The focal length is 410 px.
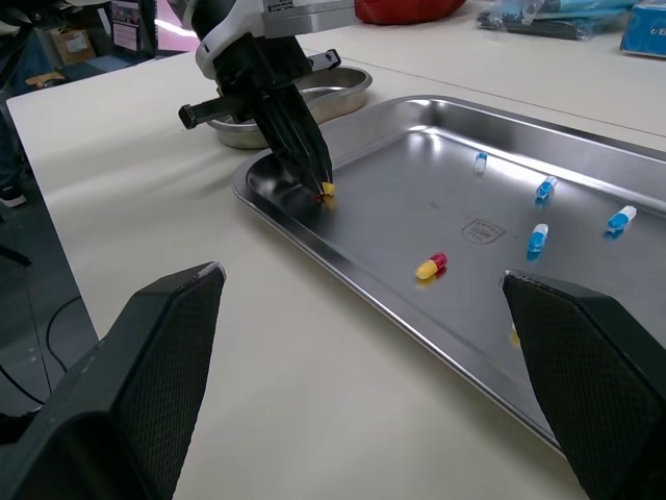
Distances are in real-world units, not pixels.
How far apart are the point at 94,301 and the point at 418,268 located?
18.9 centimetres

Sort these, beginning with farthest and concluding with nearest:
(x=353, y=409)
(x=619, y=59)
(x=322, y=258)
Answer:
(x=619, y=59), (x=322, y=258), (x=353, y=409)

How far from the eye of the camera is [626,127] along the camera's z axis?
13.42 inches

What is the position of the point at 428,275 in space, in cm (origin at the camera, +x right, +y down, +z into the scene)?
(5.0, 1.3, 21.8)

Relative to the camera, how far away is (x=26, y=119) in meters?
0.523

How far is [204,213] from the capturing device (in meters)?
0.305

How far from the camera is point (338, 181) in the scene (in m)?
0.315

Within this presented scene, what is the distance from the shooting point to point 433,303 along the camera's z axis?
0.205m

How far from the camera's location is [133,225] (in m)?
0.302

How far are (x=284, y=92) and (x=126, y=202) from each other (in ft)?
0.537

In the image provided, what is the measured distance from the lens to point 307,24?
22.2 cm

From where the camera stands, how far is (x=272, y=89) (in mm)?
260

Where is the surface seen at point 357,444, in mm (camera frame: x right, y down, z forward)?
(9, 76, 159)

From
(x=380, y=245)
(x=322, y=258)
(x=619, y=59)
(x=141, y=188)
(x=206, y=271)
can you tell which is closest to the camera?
(x=206, y=271)

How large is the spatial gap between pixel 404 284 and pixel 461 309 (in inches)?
1.27

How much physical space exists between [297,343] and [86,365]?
144mm

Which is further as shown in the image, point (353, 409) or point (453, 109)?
point (453, 109)

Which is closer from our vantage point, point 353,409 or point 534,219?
point 353,409

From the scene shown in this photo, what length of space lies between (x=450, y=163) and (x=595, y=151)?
0.098 meters

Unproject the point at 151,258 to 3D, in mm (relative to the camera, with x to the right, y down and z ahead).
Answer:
(-121, 5, 268)

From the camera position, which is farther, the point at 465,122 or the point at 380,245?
the point at 465,122

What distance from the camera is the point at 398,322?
173 mm
